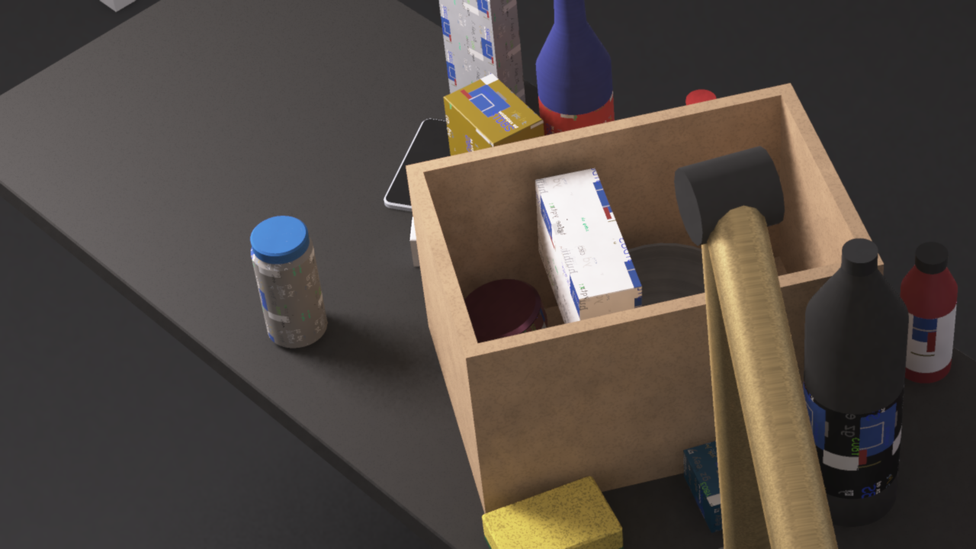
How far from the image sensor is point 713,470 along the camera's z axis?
211.6 cm

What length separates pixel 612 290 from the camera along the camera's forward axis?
208.0 centimetres

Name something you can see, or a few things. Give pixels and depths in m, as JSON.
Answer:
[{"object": "jar", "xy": [288, 281], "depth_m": 2.252}, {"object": "can", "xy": [505, 309], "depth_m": 2.231}]

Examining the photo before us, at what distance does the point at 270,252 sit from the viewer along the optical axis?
87.83 inches

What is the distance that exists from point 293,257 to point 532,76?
1.759m

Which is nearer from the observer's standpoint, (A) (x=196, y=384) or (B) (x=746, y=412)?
(B) (x=746, y=412)

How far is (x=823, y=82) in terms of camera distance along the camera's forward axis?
387.4 centimetres

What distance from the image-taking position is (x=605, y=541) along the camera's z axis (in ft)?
6.849

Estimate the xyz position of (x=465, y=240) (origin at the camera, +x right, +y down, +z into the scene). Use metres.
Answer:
(-0.022, -0.033, 2.242)

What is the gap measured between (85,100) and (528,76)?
1.425 metres

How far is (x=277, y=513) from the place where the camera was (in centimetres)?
330.3

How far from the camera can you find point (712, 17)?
4.019 m

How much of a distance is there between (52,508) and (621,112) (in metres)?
1.174

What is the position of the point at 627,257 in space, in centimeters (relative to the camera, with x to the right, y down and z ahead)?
(12.8, -1.6, 210.9)

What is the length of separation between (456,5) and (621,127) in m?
0.348

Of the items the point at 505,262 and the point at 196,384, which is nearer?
the point at 505,262

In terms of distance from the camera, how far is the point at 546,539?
2.083 metres

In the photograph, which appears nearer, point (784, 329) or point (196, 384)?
point (784, 329)
